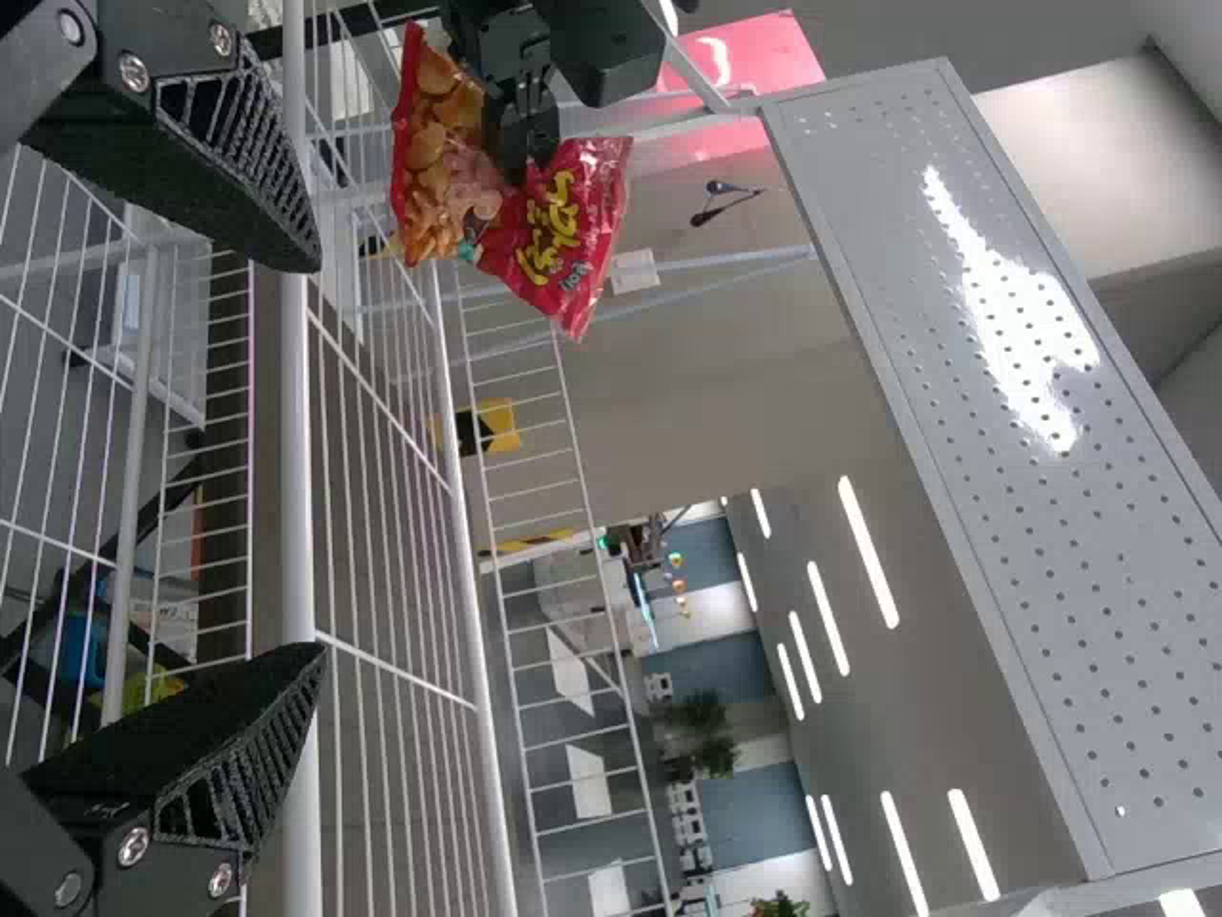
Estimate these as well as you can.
> What's the actual width across the red snack bag located at (548, 243)?
3.7 in
> The red snack bag located at (548, 243) — real length?
5.5 in
